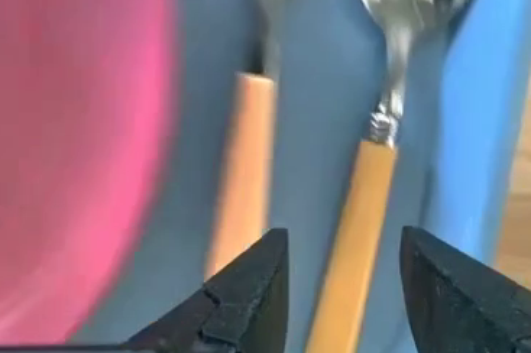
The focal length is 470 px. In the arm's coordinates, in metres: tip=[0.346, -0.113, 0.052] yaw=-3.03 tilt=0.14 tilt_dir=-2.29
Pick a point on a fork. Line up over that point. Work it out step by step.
Fork: at (246, 138)
Going straight down, the gripper lands at: (319, 174)
Offset right in the image ≈ -0.024 m
Offset up in the image ≈ 0.016 m
Image right, in the arm's axes = (cos(yaw), sin(yaw)) = (cos(-3.03), sin(-3.03)) = (-0.994, -0.111)
Image up, in the arm's axes = (-sin(yaw), cos(yaw)) = (0.111, -0.994)
Move = offset right · image right + offset up · image up = -0.024 · (-0.994, -0.111) + 0.016 · (0.111, -0.994) = (0.026, -0.013) m
Goal = tip + move = (0.346, -0.113) + (0.026, -0.013) = (0.372, -0.126) m
Length of the move = √(0.026² + (-0.013)²) = 0.029 m
Lined up before the move (within 0.02 m)? 0.029 ≥ 0.02, so no
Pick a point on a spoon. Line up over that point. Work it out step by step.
Spoon: at (391, 122)
Going straight down, the gripper lands at: (319, 174)
Offset right in the image ≈ 0.025 m
Offset up in the image ≈ 0.018 m
Image right, in the arm's axes = (cos(yaw), sin(yaw)) = (cos(-3.03), sin(-3.03)) = (-0.994, -0.111)
Image up, in the arm's axes = (-sin(yaw), cos(yaw)) = (0.111, -0.994)
Move = offset right · image right + offset up · image up = 0.025 · (-0.994, -0.111) + 0.018 · (0.111, -0.994) = (-0.023, -0.021) m
Goal = tip + move = (0.346, -0.113) + (-0.023, -0.021) = (0.323, -0.134) m
Length of the move = √((-0.023)² + (-0.021)²) = 0.031 m
Lined up before the move (within 0.02 m)? 0.031 ≥ 0.02, so no
